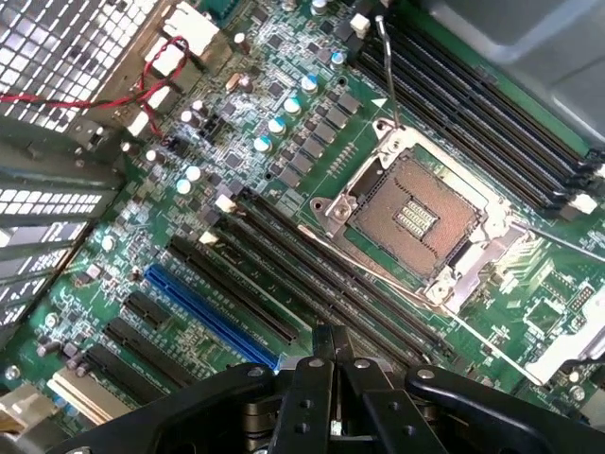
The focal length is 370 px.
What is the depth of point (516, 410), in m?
0.09
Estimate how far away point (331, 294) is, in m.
0.21
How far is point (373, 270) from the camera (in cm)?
21.0
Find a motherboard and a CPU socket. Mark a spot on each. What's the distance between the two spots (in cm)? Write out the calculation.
Motherboard: pixel (285, 143), depth ≈ 21.0 cm
CPU socket: pixel (417, 217), depth ≈ 20.8 cm
Difference across the image ≈ 8.5 cm
Depth difference = 21.0 - 20.8 = 0.2 cm
Total distance = √(difference across the image² + depth difference²) = √(8.5² + 0.2²) = 8.5 cm
